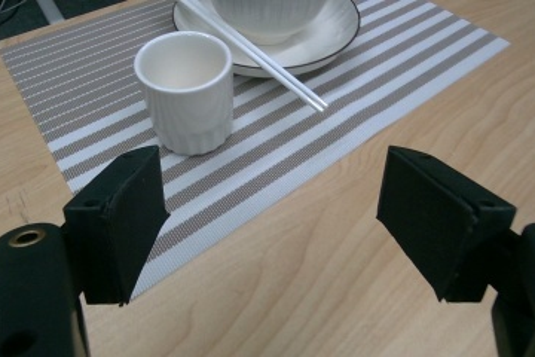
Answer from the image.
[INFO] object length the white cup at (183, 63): 9 centimetres
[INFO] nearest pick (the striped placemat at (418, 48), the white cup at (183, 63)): The white cup
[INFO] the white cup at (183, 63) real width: 6 centimetres
